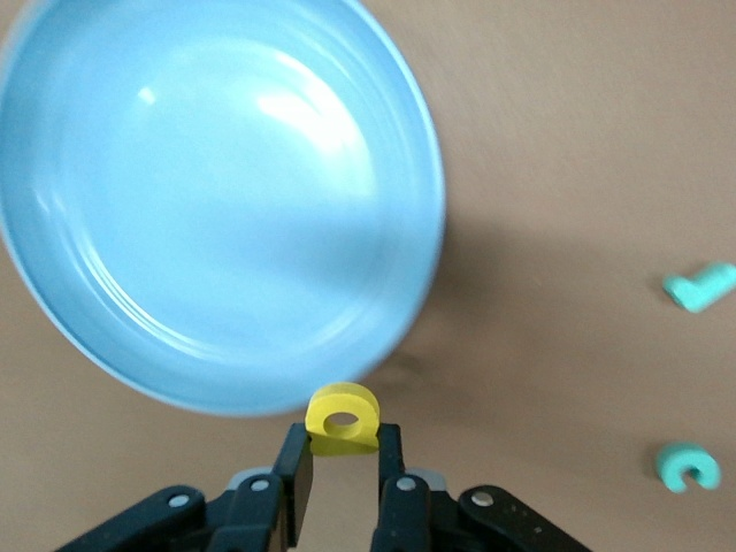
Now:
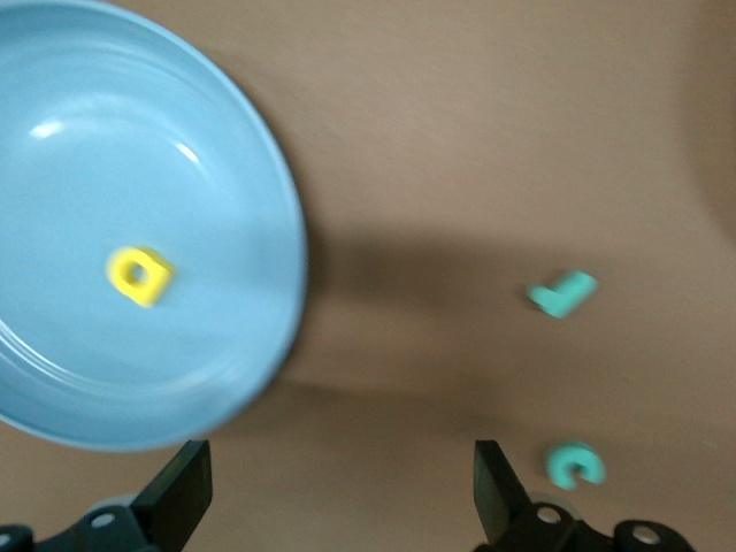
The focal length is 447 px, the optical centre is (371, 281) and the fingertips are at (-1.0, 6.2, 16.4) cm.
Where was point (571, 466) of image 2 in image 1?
[685, 470]
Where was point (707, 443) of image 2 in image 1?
out of view
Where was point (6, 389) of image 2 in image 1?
[114, 345]
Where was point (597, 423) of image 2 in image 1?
[719, 427]
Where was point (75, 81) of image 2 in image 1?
[209, 27]
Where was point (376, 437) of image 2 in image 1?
[480, 423]
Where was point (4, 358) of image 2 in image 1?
[115, 317]
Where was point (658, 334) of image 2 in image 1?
out of view
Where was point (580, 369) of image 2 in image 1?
[709, 369]
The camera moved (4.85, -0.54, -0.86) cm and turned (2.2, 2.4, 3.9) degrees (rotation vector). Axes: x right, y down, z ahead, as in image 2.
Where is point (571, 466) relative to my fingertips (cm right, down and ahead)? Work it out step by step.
Match in image 1: (685, 470)
Lens distortion: small
Corrected for the turn = (685, 470) rotated by (-2.2, -2.4, -3.9) degrees = (675, 464)
Disparity in x = 675 − 571 = 104 px
Pixels from centre = 675 − 371 = 304 px
Depth = (focal length × move right − pixels from centre × move ahead) / disparity = (447 × 4.85 − 304 × (-0.86)) / 104 = (2167.95 − (-261.44)) / 104 = 2429.39 / 104 = 23.4 cm
Right of the camera ≈ 10.6 cm
Down from the camera ≈ 9.8 cm
From the fingertips = (right, down, depth) − fingertips = (10.6, 9.8, 23.4) − (-1.0, 6.2, 16.4) = (11.6, 3.6, 7.0) cm
Between the fingers? no
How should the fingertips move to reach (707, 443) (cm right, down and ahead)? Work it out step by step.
Match in image 1: out of view, so can't triangulate
Depth by eye ≈ 22.4 cm
Right of the camera ≈ 17.0 cm
Down from the camera ≈ 8.2 cm
From the fingertips = (right, down, depth) − fingertips = (17.0, 8.2, 22.4) − (-1.0, 6.2, 16.4) = (18.0, 2.0, 6.0) cm
Between the fingers? no
